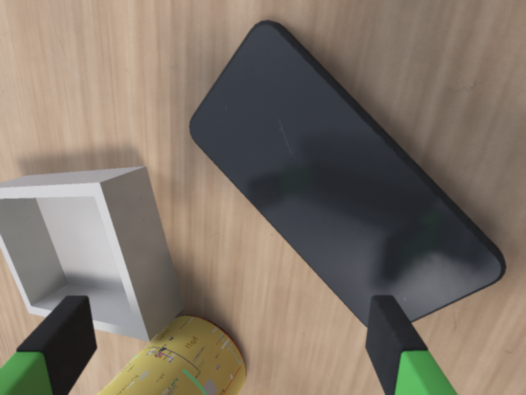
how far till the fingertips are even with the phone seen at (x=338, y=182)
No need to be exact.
3 cm
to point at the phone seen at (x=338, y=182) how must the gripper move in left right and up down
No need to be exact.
Right by 5 cm / up by 5 cm
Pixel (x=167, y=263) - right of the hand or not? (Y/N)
N
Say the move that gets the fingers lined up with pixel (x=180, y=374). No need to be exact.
Left by 3 cm / down by 6 cm
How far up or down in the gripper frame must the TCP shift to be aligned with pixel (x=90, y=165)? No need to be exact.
Up by 4 cm
